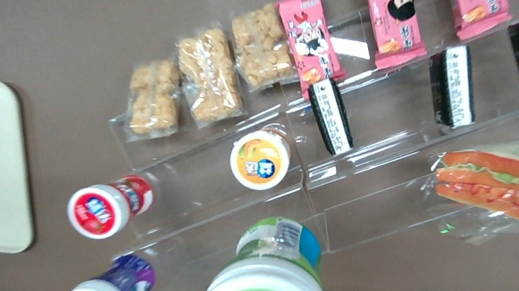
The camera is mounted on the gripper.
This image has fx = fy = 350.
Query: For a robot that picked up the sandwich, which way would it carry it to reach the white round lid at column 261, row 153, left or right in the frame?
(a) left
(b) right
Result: (a)
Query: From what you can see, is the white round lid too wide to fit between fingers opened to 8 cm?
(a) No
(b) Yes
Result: (a)
